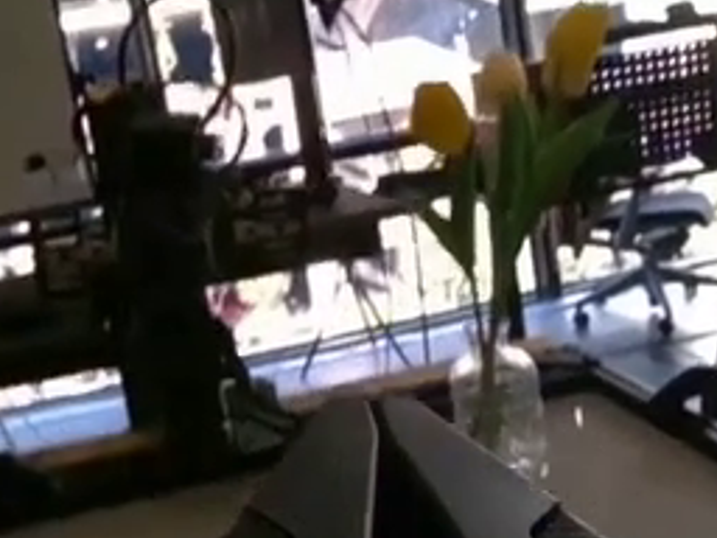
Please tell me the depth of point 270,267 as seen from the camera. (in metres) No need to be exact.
About 1.2 m
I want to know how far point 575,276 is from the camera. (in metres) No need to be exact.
About 3.9 m
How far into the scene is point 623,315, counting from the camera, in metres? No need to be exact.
About 3.8 m
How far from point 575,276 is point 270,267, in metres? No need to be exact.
About 2.9 m
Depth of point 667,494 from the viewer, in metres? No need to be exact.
About 0.6 m
